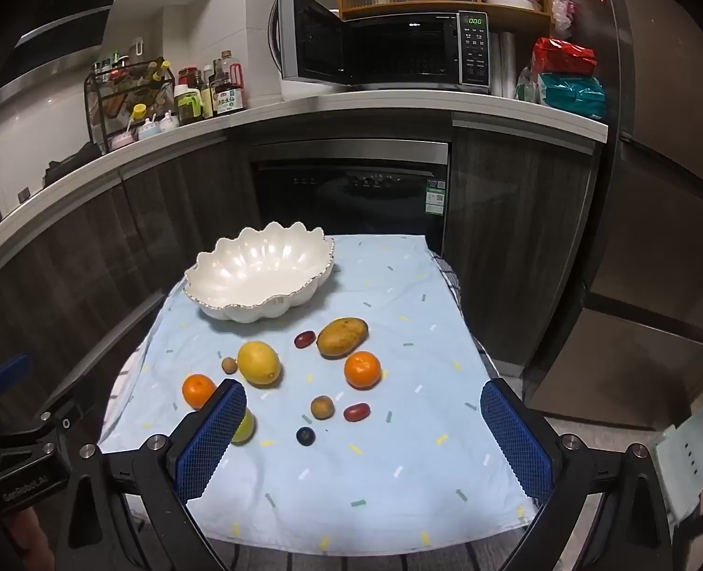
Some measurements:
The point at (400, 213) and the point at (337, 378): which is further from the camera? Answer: The point at (400, 213) is farther.
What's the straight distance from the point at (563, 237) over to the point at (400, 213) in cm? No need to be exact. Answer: The distance is about 40 centimeters.
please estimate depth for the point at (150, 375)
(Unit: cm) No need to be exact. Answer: It's 36 centimeters away.
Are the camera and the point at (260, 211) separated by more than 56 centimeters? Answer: Yes.
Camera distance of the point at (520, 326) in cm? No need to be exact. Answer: The depth is 70 centimeters.
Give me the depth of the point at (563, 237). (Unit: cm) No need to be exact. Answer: Roughly 51 centimeters.
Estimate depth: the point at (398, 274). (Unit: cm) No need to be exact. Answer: Its depth is about 53 centimeters.
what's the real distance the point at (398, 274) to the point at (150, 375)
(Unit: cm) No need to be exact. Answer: Just about 47 centimeters.
